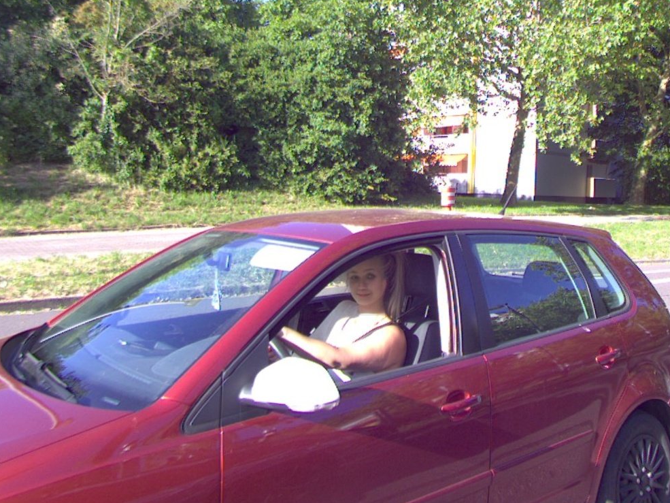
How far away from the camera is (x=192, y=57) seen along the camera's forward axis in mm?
22108

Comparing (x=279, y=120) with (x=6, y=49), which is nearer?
(x=6, y=49)

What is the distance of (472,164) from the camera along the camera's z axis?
47269mm

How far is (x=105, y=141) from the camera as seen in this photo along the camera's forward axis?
20.0m

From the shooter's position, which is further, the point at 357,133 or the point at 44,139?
the point at 357,133

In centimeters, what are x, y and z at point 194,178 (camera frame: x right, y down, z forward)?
(-409, -208, 2014)

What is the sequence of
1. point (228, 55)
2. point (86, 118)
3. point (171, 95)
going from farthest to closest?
point (228, 55) → point (171, 95) → point (86, 118)

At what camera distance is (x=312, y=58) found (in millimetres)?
22959

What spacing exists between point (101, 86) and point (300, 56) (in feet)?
22.1

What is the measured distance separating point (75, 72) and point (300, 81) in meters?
6.74

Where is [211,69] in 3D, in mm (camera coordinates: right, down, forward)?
(-3993, -5670, 21897)

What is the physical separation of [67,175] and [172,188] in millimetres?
2780

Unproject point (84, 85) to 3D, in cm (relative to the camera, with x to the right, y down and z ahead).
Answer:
(-747, -482, 2063)

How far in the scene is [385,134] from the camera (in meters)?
23.3

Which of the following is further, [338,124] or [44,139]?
[338,124]

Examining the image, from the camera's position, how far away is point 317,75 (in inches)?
871

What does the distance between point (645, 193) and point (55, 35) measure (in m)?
28.5

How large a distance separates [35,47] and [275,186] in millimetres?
7890

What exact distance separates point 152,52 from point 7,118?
441 cm

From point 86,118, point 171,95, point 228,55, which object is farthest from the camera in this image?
point 228,55

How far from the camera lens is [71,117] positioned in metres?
19.9

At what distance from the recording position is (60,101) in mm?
19795

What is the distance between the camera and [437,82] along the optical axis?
68.0 feet
